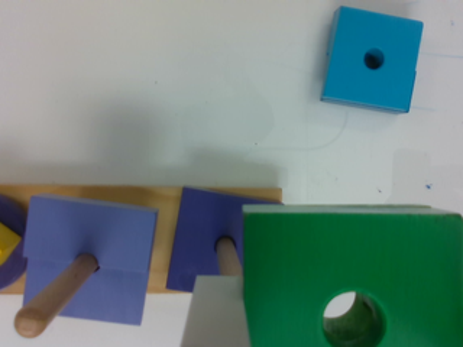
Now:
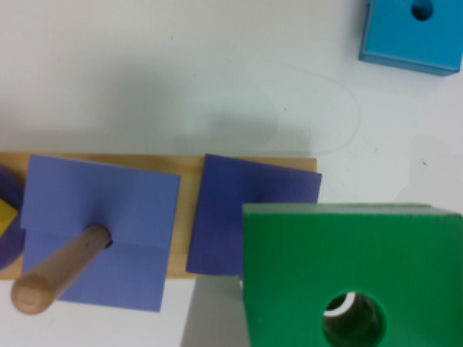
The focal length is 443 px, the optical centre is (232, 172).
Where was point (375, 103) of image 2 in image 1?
[335, 138]
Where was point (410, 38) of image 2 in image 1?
[363, 84]
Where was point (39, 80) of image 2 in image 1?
[40, 119]
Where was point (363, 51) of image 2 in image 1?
[322, 95]
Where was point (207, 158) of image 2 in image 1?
[184, 190]
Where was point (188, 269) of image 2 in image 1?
[168, 286]
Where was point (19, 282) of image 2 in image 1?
[20, 314]
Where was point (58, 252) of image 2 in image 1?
[52, 284]
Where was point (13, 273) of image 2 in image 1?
[18, 289]
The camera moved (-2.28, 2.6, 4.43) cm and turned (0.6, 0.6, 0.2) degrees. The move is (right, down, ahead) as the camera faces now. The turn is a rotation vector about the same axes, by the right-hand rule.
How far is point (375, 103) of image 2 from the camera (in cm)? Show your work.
Match in image 1: (335, 138)
Lens distortion: small
Without the rotation = (335, 138) rotated by (-0.6, -0.6, -0.2) degrees = (330, 142)
Disparity in x = 330 - 375 = -45 px
Pixels from centre = 330 - 232 = 98 px
Depth = (focal length × move right - pixels from centre × move ahead) / disparity = (443 × (-2.28) - 98 × 4.43) / (-45) = (-1010.04 - 434.14) / (-45) = -1444.18 / (-45) = 32.1 cm
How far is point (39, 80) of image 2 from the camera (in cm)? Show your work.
Match in image 1: (40, 119)
Lens distortion: small
Without the rotation = (40, 119) rotated by (-0.6, -0.6, -0.2) degrees = (35, 124)
Disparity in y = 124 - 80 = 44 px
Pixels from centre = 124 - 172 = -48 px
Depth = (focal length × move down - pixels from centre × move ahead) / disparity = (443 × 2.6 - (-48) × 4.43) / 44 = (1151.8 - (-212.64)) / 44 = 1364.44 / 44 = 31.0 cm
